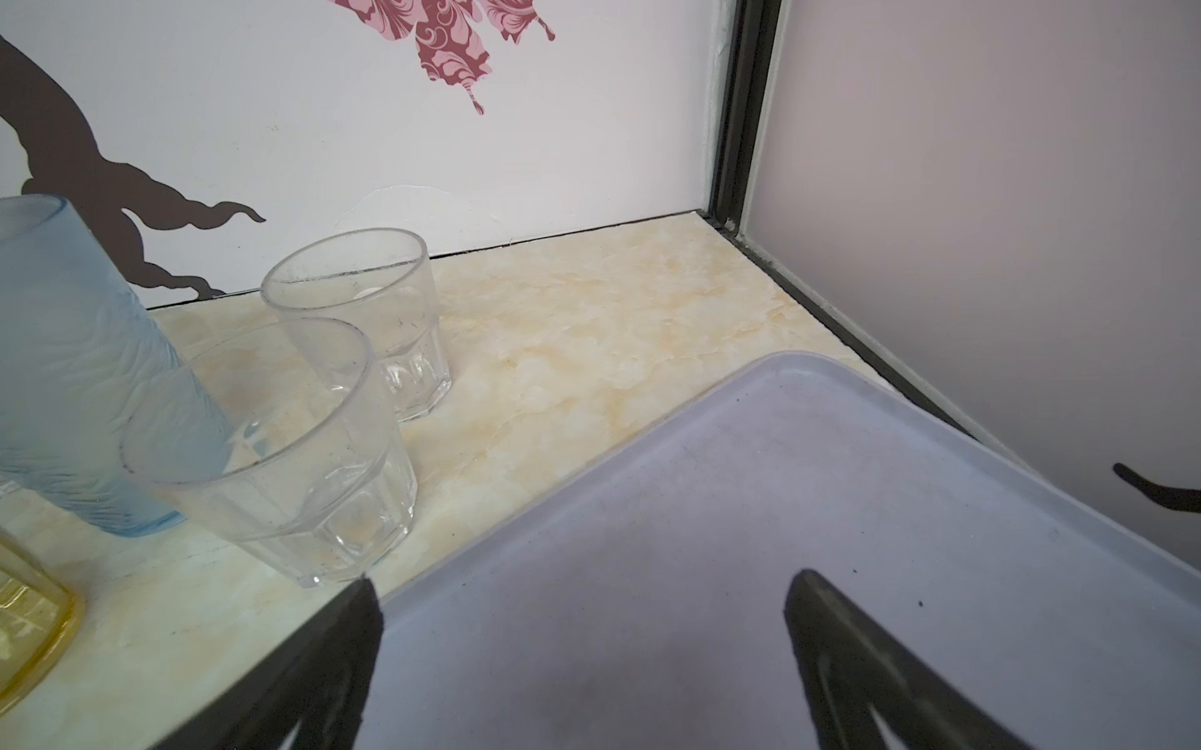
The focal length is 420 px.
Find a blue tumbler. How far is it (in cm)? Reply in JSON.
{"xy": [85, 347], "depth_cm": 17.0}
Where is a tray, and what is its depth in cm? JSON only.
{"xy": [598, 629], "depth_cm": 16.9}
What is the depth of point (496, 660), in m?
0.16
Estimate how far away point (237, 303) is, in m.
0.38
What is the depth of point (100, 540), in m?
0.22
